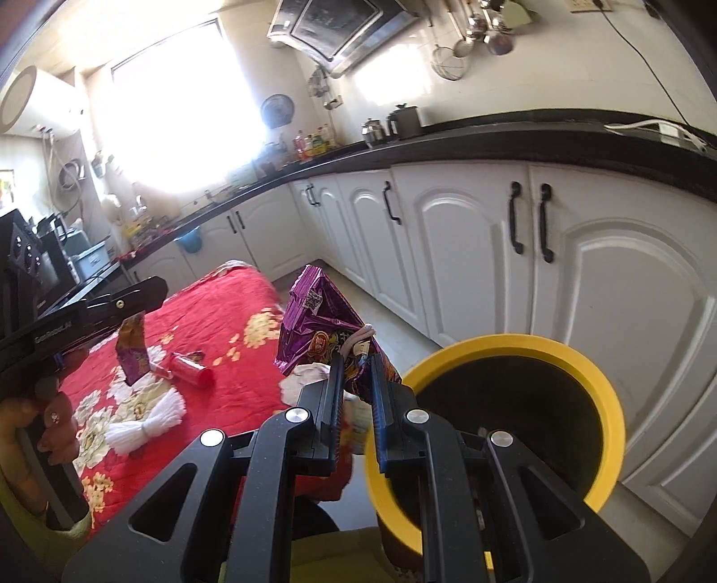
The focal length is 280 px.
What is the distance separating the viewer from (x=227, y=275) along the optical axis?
691mm

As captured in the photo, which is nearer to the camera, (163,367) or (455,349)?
(455,349)

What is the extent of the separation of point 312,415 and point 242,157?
2369mm

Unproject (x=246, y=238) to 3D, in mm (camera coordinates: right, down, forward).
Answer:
(-719, -366, 1672)

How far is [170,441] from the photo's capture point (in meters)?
0.239

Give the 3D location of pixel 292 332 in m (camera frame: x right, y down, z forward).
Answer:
(-0.029, 0.017, 0.122)

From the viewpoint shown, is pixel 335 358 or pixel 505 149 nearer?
pixel 335 358

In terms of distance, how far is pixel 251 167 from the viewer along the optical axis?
1.968 metres

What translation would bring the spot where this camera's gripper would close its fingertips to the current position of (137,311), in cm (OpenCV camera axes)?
(-14.3, -2.6, 0.8)

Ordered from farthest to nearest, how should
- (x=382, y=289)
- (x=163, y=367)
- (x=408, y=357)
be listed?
(x=382, y=289) > (x=408, y=357) > (x=163, y=367)

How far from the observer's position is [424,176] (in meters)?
0.547

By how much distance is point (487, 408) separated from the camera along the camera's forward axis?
351mm

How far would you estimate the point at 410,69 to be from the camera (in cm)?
96.0

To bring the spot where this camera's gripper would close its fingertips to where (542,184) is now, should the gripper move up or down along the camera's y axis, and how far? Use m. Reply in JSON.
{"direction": "up", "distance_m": 0.196}

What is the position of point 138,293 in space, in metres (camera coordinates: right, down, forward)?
(-0.140, -0.001, 0.136)

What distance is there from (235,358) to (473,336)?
58.4 cm

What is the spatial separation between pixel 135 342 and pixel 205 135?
2.342 m

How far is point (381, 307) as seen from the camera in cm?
134.3

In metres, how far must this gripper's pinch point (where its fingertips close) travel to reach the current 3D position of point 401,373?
0.905

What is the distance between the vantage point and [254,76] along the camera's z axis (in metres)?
1.678

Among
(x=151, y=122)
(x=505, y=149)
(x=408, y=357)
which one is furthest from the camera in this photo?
(x=151, y=122)

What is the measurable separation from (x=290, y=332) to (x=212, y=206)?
2.238 m

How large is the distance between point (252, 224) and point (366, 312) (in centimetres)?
96.4

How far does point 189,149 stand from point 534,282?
2.428 metres

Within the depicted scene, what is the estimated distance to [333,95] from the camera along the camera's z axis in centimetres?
165.4

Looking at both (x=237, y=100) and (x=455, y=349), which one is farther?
(x=237, y=100)

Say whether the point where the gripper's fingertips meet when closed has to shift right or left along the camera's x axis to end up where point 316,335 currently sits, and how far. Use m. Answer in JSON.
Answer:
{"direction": "left", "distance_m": 0.019}
